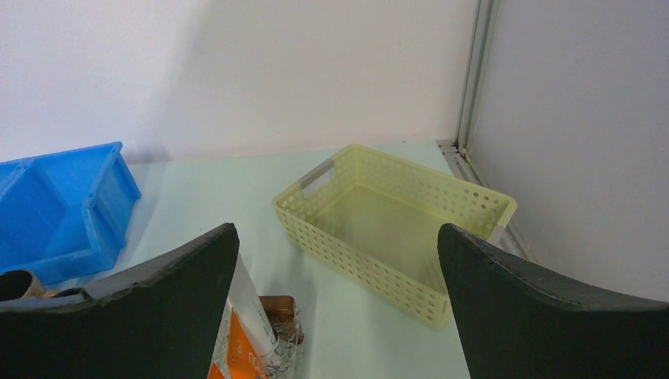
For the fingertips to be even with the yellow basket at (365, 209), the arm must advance 26.3cm.
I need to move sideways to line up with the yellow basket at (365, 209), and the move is 4.9cm right.
